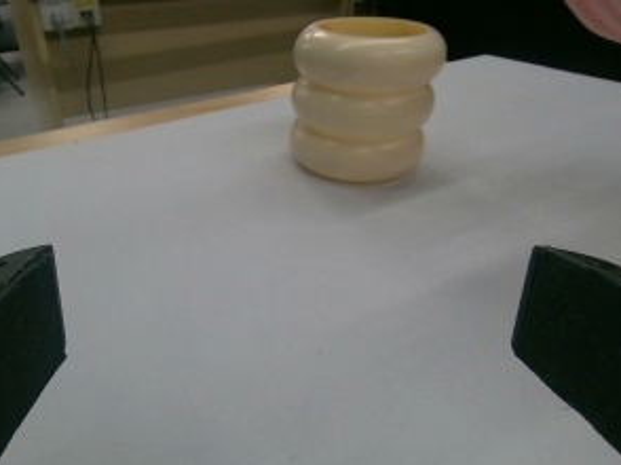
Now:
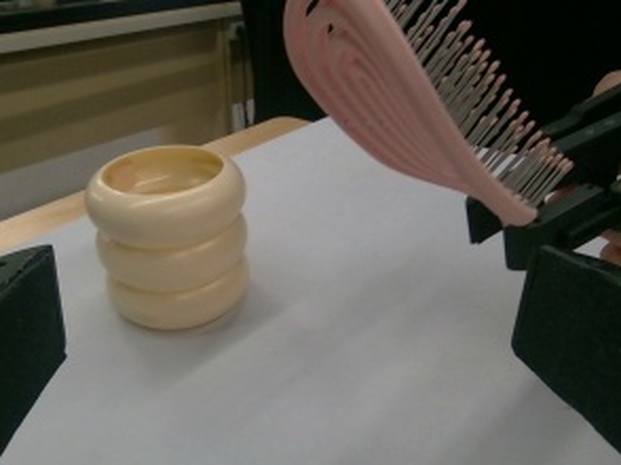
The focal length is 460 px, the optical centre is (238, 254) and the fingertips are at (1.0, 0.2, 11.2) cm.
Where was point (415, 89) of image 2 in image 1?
out of view
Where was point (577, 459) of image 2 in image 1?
out of view
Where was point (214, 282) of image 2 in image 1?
[393, 142]
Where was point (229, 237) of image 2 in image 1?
[417, 99]
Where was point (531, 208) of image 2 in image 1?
out of view
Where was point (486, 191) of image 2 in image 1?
out of view
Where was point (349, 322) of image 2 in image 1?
[519, 197]
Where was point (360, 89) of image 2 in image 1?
out of view
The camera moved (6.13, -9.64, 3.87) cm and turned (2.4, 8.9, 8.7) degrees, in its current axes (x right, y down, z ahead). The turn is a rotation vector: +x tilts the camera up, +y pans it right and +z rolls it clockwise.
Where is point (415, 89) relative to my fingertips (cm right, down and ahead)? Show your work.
Same point in image 1: out of view, so can't triangulate
Depth ≈ 12.1 cm
Right of the camera = (x − centre x) × depth ÷ focal length = (415 − 238) × 12.1 ÷ 460 = 4.7 cm
Down from the camera = (y − centre y) × depth ÷ focal length = (89 − 254) × 12.1 ÷ 460 = -4.3 cm
From the fingertips = (right, down, depth) − fingertips = (4.7, -4.3, 12.1) − (1.0, 0.2, 11.2) = (3.7, -4.5, 0.9) cm
Would the fingertips close on that exact spot? no
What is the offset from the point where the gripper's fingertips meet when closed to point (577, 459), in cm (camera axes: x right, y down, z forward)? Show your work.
Same point in image 1: out of view, so can't triangulate
Depth ≈ 22.2 cm
Right of the camera ≈ 16.6 cm
Down from the camera ≈ 10.0 cm
From the fingertips = (right, down, depth) − fingertips = (16.6, 10.0, 22.2) − (1.0, 0.2, 11.2) = (15.6, 9.8, 11.0) cm
Would the fingertips close on that exact spot? no
